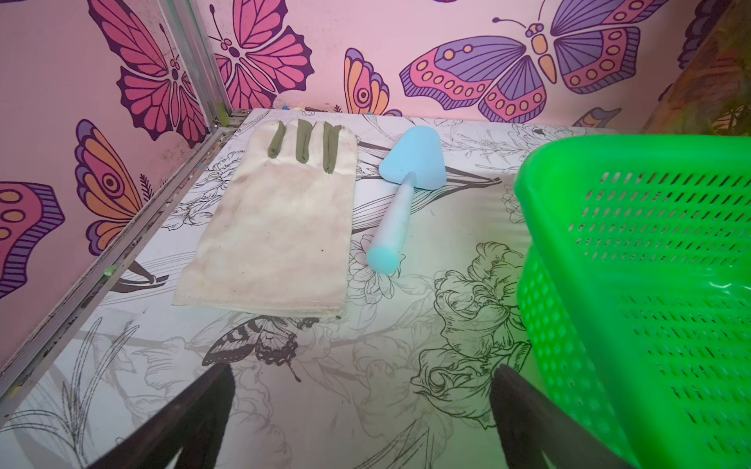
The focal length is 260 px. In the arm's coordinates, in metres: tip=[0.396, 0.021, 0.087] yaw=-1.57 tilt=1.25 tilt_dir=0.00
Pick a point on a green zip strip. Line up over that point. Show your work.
Green zip strip: pixel (275, 147)
Where the gripper would land: (363, 425)
Gap right in the picture ≈ -0.104 m
Gap up in the picture ≈ 0.250 m
Picture right, in the arm's axes = (cos(yaw), sin(yaw)) = (cos(-1.57), sin(-1.57)) = (0.001, -1.000)
Picture up, in the arm's axes = (-sin(yaw), cos(yaw)) = (1.000, 0.001)
Move = gap right · picture right + gap up · picture up = -0.104 · (0.001, -1.000) + 0.250 · (1.000, 0.001) = (0.250, 0.104) m
Goal = tip + move = (0.396, 0.021) + (0.250, 0.104) = (0.646, 0.125) m
Length of the move = √(0.250² + 0.104²) = 0.271 m
Lined up already (within 0.02 m)? 0.271 ≥ 0.02, so no
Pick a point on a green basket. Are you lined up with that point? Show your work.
Green basket: pixel (635, 284)
Where the gripper would land: (363, 425)
Gap right in the picture ≈ 0.215 m
Gap up in the picture ≈ 0.086 m
Picture right, in the arm's axes = (cos(yaw), sin(yaw)) = (cos(-1.57), sin(-1.57)) = (0.001, -1.000)
Picture up, in the arm's axes = (-sin(yaw), cos(yaw)) = (1.000, 0.001)
Move = gap right · picture right + gap up · picture up = 0.215 · (0.001, -1.000) + 0.086 · (1.000, 0.001) = (0.086, -0.215) m
Goal = tip + move = (0.396, 0.021) + (0.086, -0.215) = (0.482, -0.194) m
Length of the move = √(0.086² + (-0.215)²) = 0.232 m
Lined up (within 0.02 m)? 0.232 ≥ 0.02, so no
